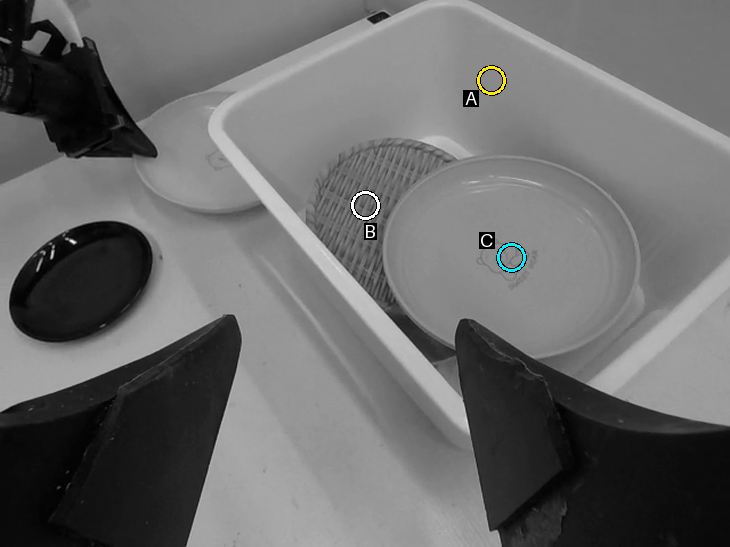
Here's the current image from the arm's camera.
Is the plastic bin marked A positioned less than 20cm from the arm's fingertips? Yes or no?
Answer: no
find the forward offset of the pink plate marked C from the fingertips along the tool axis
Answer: approximately 17cm
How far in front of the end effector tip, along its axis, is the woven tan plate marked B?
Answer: approximately 23cm
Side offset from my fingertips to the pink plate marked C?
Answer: right: 13cm
